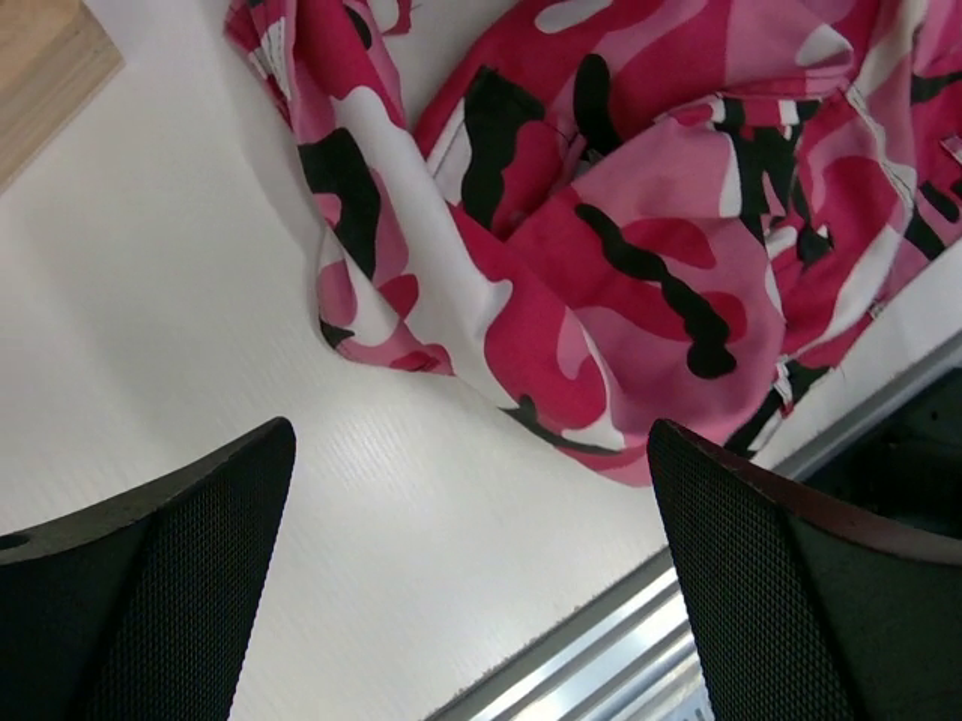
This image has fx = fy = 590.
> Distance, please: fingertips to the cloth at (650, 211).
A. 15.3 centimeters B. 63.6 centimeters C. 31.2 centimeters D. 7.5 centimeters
A.
